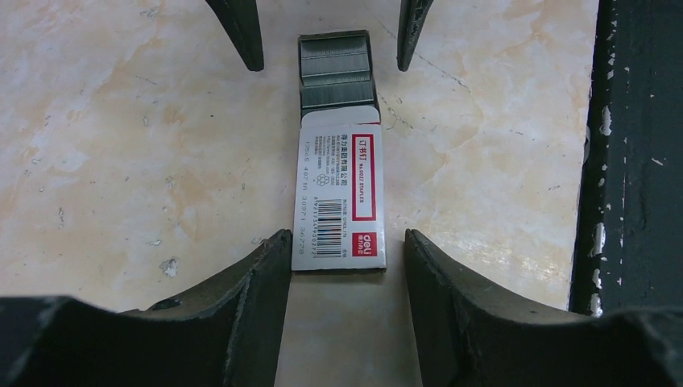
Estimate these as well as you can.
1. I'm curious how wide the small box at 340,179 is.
0.038 meters
